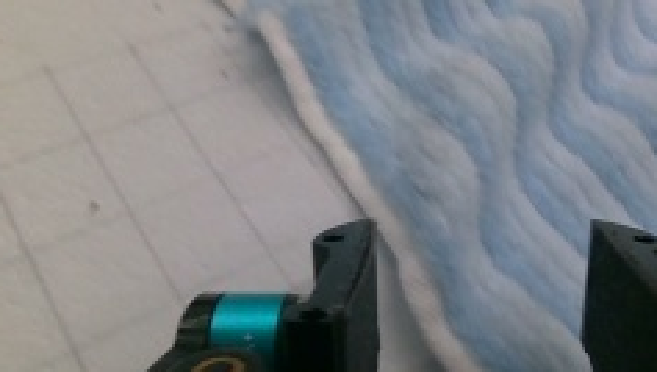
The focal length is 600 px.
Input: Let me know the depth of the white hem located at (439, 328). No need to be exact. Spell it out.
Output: twelve centimetres
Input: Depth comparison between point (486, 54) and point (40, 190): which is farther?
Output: point (486, 54)
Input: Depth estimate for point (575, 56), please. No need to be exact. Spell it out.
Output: seventeen centimetres
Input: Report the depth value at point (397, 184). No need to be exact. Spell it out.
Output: fourteen centimetres
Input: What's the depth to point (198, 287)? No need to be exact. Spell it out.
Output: twelve centimetres
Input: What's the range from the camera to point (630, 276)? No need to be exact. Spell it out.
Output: eight centimetres
